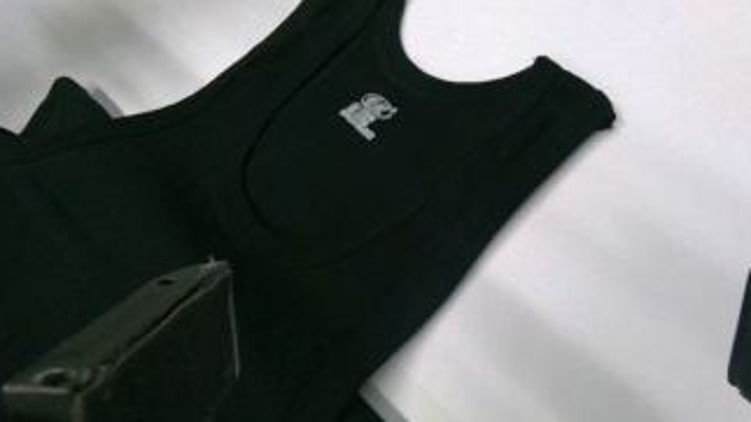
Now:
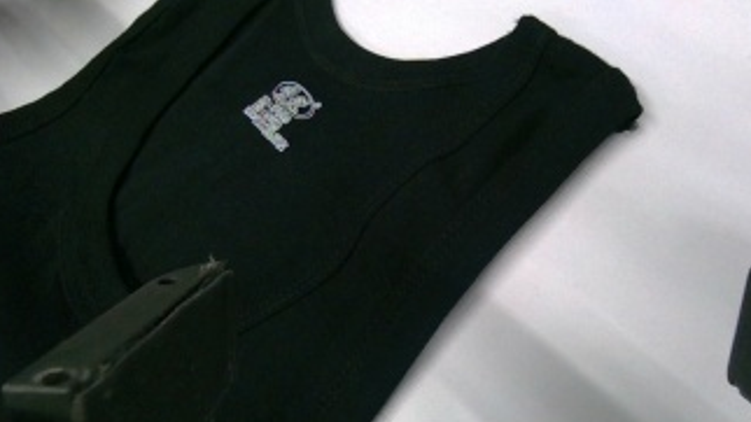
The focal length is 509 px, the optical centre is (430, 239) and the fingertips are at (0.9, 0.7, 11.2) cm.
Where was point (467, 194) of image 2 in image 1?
[501, 168]
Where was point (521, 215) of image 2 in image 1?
[537, 181]
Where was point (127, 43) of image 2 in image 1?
[247, 64]
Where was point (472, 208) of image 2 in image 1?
[504, 177]
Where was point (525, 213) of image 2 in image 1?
[540, 179]
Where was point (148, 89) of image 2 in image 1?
[266, 96]
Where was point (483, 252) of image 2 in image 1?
[510, 206]
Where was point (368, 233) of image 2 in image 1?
[435, 191]
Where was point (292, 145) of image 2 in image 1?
[378, 136]
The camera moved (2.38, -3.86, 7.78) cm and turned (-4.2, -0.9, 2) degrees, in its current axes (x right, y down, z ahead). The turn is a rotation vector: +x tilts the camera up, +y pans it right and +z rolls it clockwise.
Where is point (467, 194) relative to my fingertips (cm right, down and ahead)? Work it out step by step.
Same point in image 1: (501, 168)
Lens distortion: small
With the camera's turn undone = (501, 168) rotated by (4.2, 0.9, -2) degrees = (507, 127)
Parallax in y = 127 - 194 = -67 px
Pixels from centre = 127 - 239 = -112 px
Depth = (focal length * move down - pixels from centre * move ahead) / parallax = (509 * (-3.86) - (-112) * 7.78) / (-67) = (-1964.74 - (-871.36)) / (-67) = -1093.38 / (-67) = 16.3 cm
Right of the camera = (x - centre x) * depth / focal length = (467 - 430) * 16.3 / 509 = 1.2 cm
Down from the camera = (y - centre y) * depth / focal length = (194 - 239) * 16.3 / 509 = -1.4 cm
From the fingertips = (right, down, depth) - fingertips = (1.2, -1.4, 16.3) - (0.9, 0.7, 11.2) = (0.3, -2.1, 5.1) cm
Between the fingers? no
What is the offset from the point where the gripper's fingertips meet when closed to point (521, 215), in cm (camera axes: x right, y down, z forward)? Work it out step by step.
Same point in image 1: (537, 181)
Lens distortion: small
With the camera's turn undone = (537, 181) rotated by (4.2, 0.9, -2) degrees = (544, 139)
Parallax in y = 139 - 215 = -76 px
Pixels from centre = 139 - 239 = -100 px
Depth = (focal length * move down - pixels from centre * move ahead) / parallax = (509 * (-3.86) - (-100) * 7.78) / (-76) = (-1964.74 - (-778)) / (-76) = -1186.74 / (-76) = 15.6 cm
Right of the camera = (x - centre x) * depth / focal length = (521 - 430) * 15.6 / 509 = 2.8 cm
Down from the camera = (y - centre y) * depth / focal length = (215 - 239) * 15.6 / 509 = -0.7 cm
From the fingertips = (right, down, depth) - fingertips = (2.8, -0.7, 15.6) - (0.9, 0.7, 11.2) = (1.9, -1.4, 4.4) cm
Between the fingers? no
